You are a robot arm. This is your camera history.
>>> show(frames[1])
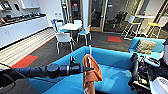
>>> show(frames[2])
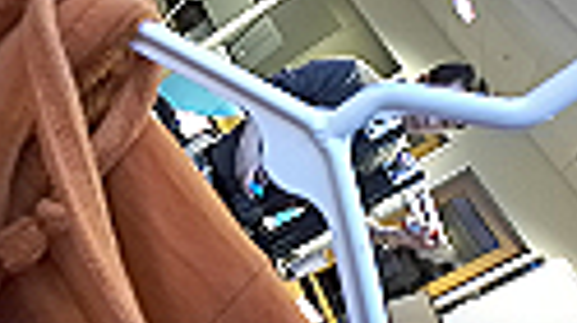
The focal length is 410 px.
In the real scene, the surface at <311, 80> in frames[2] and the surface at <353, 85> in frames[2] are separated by 4.6 inches, point to point.
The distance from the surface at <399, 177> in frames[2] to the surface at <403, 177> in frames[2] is 0.5 inches.
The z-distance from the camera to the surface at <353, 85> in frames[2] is 46.3 inches.
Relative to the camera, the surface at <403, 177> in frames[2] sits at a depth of 45.5 inches.
